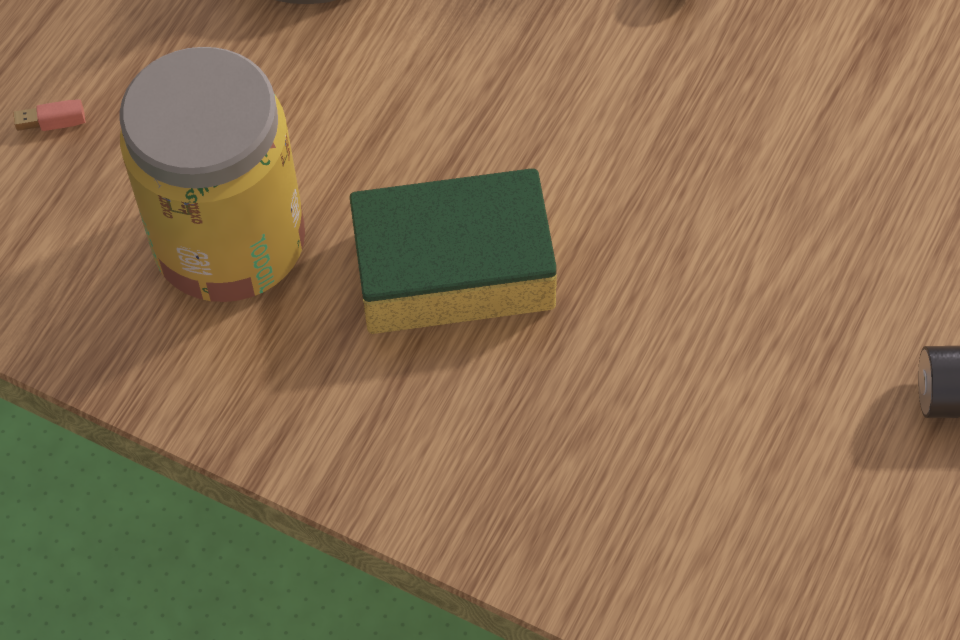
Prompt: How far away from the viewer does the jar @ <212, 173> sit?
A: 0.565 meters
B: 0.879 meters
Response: B

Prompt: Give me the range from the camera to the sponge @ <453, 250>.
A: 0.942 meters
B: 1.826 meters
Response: A

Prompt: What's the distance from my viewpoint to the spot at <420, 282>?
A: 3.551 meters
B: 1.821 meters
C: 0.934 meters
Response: C

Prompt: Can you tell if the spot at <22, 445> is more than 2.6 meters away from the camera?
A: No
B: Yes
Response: A

